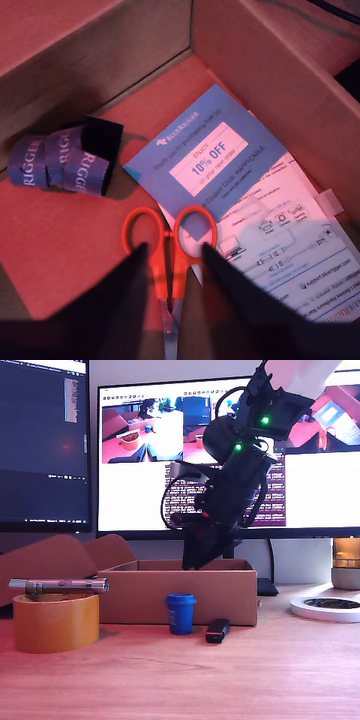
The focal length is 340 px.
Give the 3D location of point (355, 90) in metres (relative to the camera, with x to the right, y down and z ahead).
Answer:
(0.107, -0.055, 0.214)

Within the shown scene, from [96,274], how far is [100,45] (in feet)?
0.407

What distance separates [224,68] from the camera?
21.2 cm

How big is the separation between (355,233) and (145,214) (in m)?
0.121

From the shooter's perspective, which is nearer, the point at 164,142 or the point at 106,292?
the point at 106,292

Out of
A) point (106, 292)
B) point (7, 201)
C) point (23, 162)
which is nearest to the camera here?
point (106, 292)

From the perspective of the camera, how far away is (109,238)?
0.195 meters

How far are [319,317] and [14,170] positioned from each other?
0.592ft

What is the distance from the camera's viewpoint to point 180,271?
7.41 inches

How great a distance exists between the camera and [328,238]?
200 millimetres

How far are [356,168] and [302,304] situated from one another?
7.9 centimetres

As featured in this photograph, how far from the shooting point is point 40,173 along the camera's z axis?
177 millimetres

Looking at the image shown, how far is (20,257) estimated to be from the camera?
0.191 meters

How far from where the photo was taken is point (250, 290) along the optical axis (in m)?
0.093

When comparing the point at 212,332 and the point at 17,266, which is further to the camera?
the point at 17,266

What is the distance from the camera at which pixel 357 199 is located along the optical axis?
18.4 cm

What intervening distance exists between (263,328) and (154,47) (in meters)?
0.179

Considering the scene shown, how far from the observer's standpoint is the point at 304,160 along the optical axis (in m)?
0.203

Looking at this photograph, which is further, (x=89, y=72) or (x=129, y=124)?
(x=129, y=124)

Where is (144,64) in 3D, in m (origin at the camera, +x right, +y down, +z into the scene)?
(-0.022, -0.072, 0.213)

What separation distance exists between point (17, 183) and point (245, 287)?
13.9 cm

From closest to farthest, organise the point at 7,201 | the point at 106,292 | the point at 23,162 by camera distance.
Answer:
the point at 106,292 < the point at 23,162 < the point at 7,201

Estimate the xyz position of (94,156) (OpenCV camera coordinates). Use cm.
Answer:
(-4.4, -1.2, 17.3)
